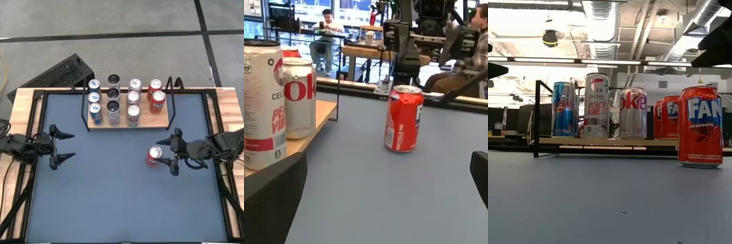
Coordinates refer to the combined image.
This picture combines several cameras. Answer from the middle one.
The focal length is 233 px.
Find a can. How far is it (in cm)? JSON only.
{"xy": [404, 119], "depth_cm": 43.9}
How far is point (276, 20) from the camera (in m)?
4.465
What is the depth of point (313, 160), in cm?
41.6
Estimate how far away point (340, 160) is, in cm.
42.4
